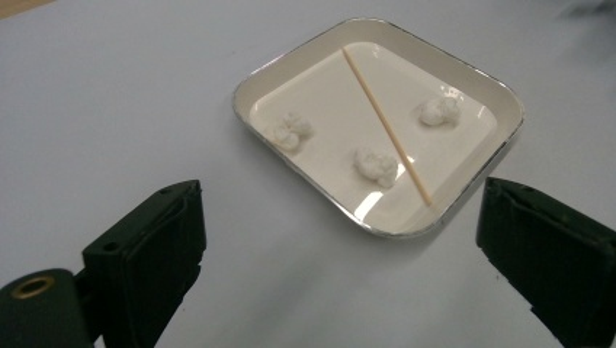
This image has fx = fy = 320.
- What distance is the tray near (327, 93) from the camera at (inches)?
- 9.0 inches.
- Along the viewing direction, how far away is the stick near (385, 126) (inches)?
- Maybe 8.3 inches.
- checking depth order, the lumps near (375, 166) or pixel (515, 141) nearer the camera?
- It looks like the lumps near (375, 166) is nearer.
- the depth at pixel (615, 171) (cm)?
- That's 19.7 centimeters.
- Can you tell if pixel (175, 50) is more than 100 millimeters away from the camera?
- Yes
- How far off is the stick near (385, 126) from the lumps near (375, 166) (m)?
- About 0.043 meters, straight-line.
